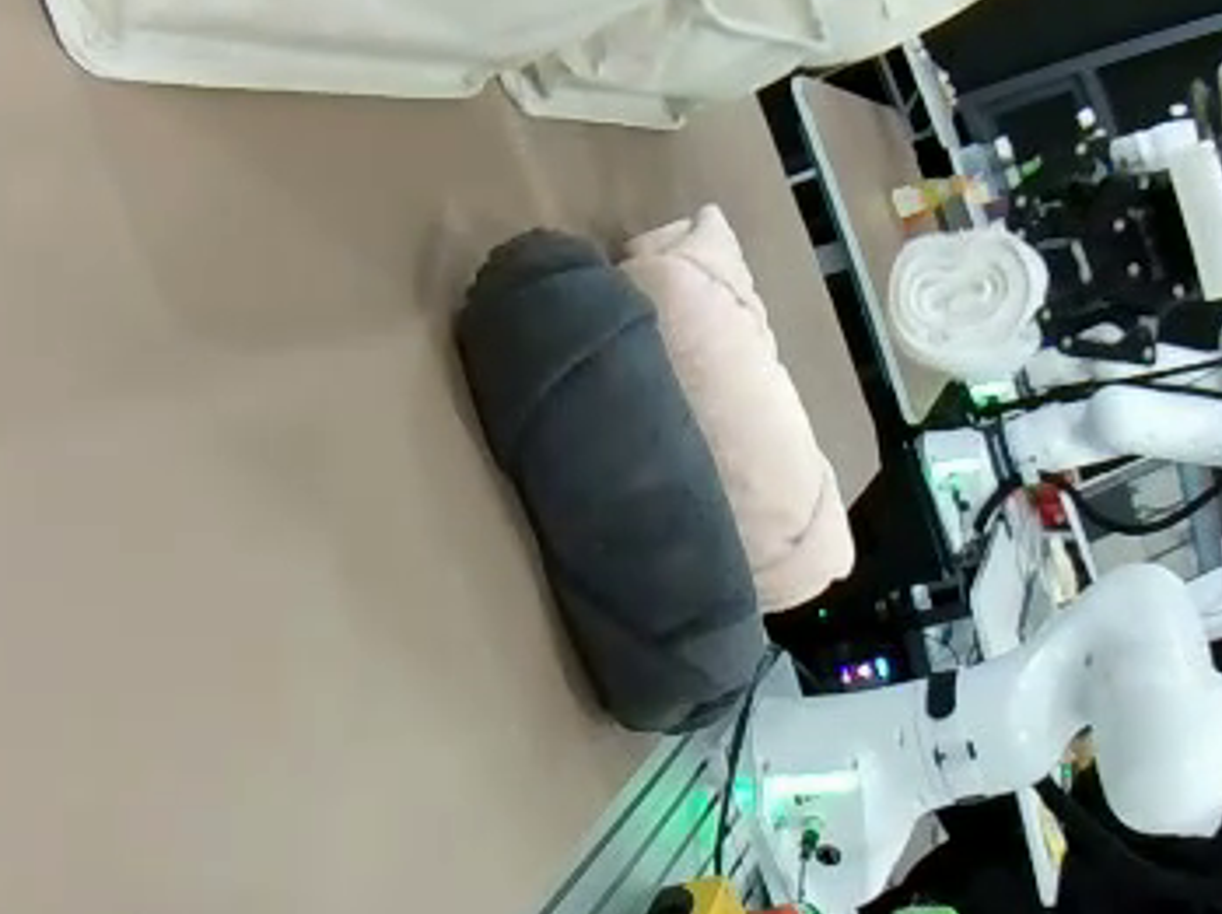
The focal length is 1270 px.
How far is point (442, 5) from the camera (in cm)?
41.5
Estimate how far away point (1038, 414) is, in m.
1.971
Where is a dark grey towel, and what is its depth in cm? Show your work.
Location: (586, 414)
Endpoints: (531, 513), (707, 443)
Size in pixels = sqrt((707 - 531)^2 + (513 - 443)^2) = 189 px
True size ≈ 7.7 cm
Distance = focal length * true size / size in pixels = 1270 * 7.7 / 189 = 51.7 cm
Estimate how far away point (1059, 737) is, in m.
0.946
